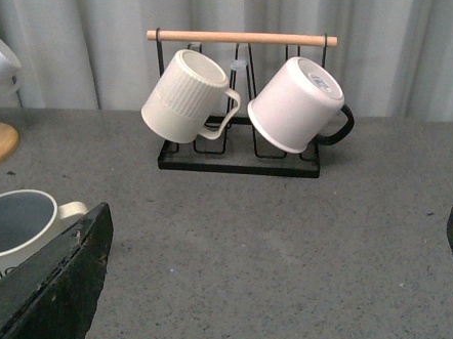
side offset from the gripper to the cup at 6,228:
left by 23.3cm
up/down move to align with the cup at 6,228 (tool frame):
down by 21.6cm
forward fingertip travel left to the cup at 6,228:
21.0cm
